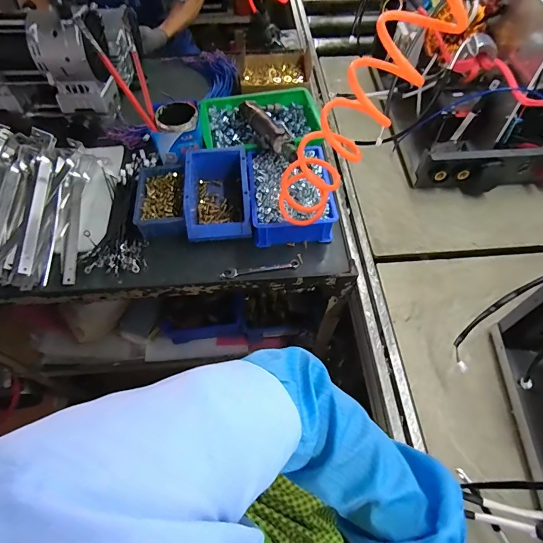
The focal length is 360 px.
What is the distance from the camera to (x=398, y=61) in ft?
1.184

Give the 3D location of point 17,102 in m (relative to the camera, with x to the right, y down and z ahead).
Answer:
(-0.561, -0.374, 0.785)

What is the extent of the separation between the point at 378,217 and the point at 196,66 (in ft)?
2.258

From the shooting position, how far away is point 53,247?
643 millimetres

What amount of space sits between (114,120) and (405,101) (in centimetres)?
67.9

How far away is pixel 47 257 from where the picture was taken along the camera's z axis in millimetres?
630

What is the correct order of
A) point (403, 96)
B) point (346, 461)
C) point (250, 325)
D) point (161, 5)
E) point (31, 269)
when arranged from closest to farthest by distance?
point (346, 461), point (31, 269), point (403, 96), point (250, 325), point (161, 5)

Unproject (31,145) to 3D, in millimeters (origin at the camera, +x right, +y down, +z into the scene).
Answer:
(-490, -257, 724)

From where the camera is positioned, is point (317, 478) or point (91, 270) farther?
point (91, 270)

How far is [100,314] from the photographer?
0.932m

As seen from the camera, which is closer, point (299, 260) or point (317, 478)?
point (317, 478)

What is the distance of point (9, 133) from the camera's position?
0.702 meters

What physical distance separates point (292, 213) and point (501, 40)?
0.580m

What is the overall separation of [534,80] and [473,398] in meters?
0.548

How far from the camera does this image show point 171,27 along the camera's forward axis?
1090 millimetres

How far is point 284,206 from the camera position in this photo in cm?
60.5

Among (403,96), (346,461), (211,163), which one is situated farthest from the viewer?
(403,96)

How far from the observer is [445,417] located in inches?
20.04

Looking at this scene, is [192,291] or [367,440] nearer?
[367,440]

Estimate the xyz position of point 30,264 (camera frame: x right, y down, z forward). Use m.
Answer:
(-0.415, -0.012, 0.612)

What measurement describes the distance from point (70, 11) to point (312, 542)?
0.984 meters

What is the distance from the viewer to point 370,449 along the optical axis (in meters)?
0.319

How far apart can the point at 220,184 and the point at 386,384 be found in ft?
1.626
